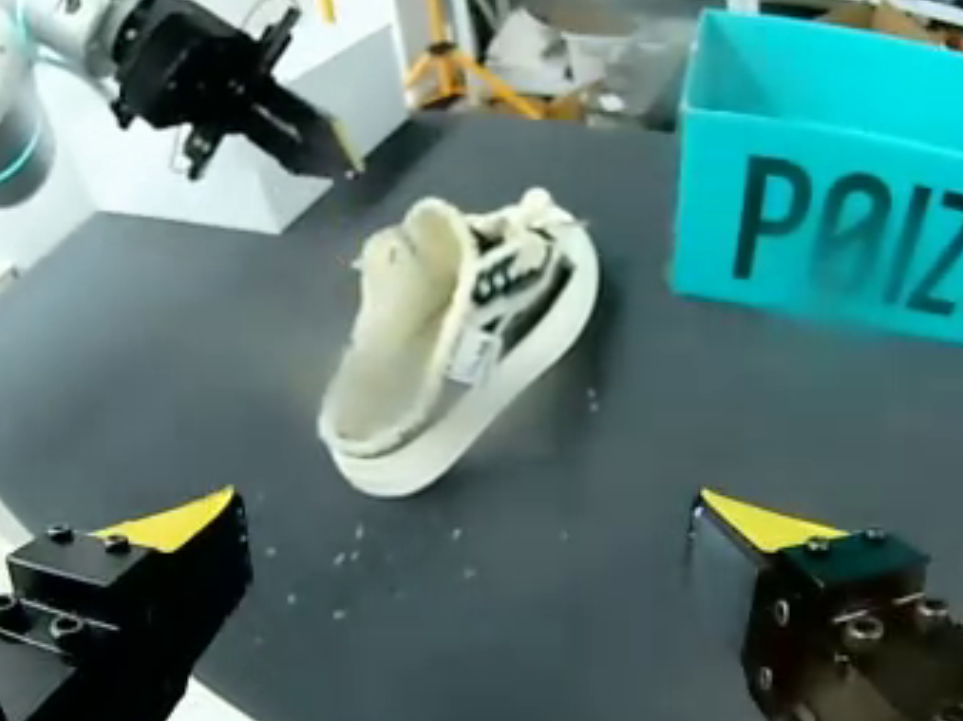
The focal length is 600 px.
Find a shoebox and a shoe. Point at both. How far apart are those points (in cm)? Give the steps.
Shoebox: pixel (898, 203), depth ~ 32.5 cm
Shoe: pixel (457, 334), depth ~ 34.2 cm
Gap in the image plane ~ 30.3 cm
Depth gap = 34.2 - 32.5 = 1.7 cm
Straight-line distance = sqrt(gap in the image plane**2 + depth gap**2) = sqrt(30.3**2 + 1.7**2) = 30.3 cm
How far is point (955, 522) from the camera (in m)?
0.259
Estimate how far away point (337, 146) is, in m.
0.373
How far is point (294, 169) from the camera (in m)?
0.387
